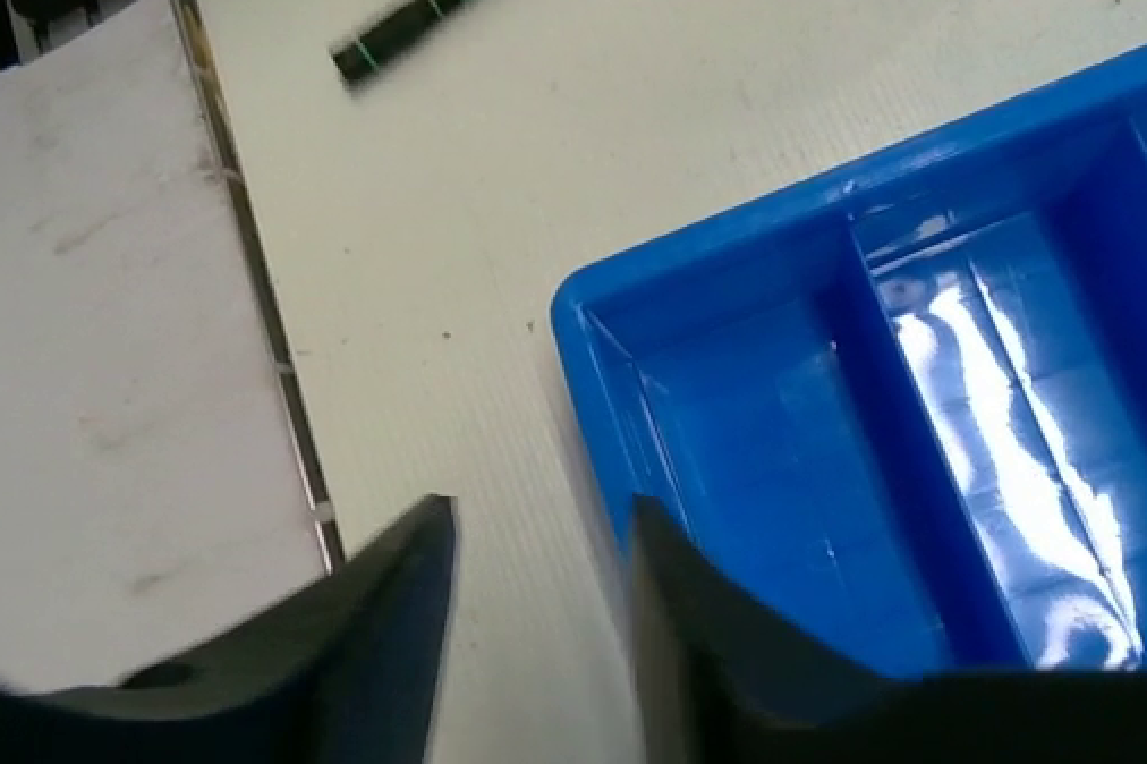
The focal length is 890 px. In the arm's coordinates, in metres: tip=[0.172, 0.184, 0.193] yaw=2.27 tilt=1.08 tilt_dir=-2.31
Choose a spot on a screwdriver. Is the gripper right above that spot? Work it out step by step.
Screwdriver: at (379, 44)
Going straight down, the gripper lands at: (672, 550)
Error right in the image ≈ -0.122 m
Error up in the image ≈ 0.212 m
Image right, in the arm's axes = (cos(yaw), sin(yaw)) = (cos(2.27), sin(2.27)) = (-0.644, 0.765)
Image up, in the arm's axes = (-sin(yaw), cos(yaw)) = (-0.765, -0.644)
Move = error right · image right + error up · image up = -0.122 · (-0.644, 0.765) + 0.212 · (-0.765, -0.644) = (-0.084, -0.230) m
New position = tip + move = (0.172, 0.184) + (-0.084, -0.230) = (0.088, -0.046) m
Length of the move = √((-0.084)² + (-0.230)²) = 0.245 m
Lined up (within 0.02 m)? 0.245 ≥ 0.02, so no
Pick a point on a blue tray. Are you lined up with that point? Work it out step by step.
Blue tray: at (948, 388)
Going straight down, the gripper lands at: (672, 550)
Error right in the image ≈ 0.096 m
Error up in the image ≈ 0.055 m
Image right, in the arm's axes = (cos(yaw), sin(yaw)) = (cos(2.27), sin(2.27)) = (-0.644, 0.765)
Image up, in the arm's axes = (-sin(yaw), cos(yaw)) = (-0.765, -0.644)
Move = error right · image right + error up · image up = 0.096 · (-0.644, 0.765) + 0.055 · (-0.765, -0.644) = (-0.104, 0.038) m
New position = tip + move = (0.172, 0.184) + (-0.104, 0.038) = (0.068, 0.222) m
Length of the move = √((-0.104)² + 0.038²) = 0.111 m
Lined up (within 0.02 m)? 0.111 ≥ 0.02, so no
